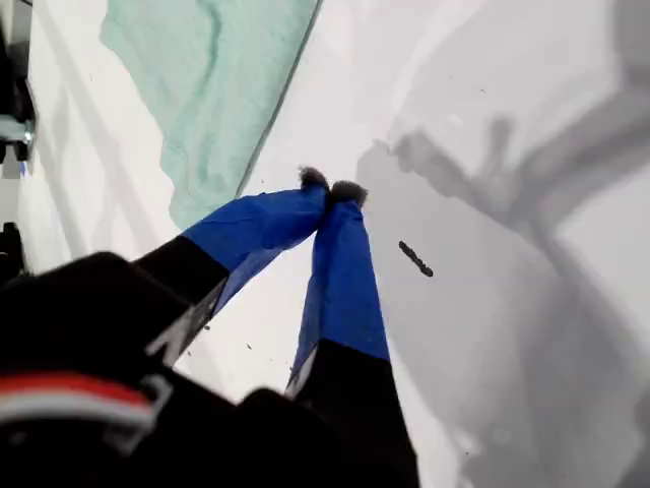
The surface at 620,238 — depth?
5.4 inches
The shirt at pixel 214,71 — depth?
10.7 inches
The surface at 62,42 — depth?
21.1 inches
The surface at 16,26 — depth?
28.1 inches
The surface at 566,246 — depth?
5.8 inches
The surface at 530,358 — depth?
6.4 inches
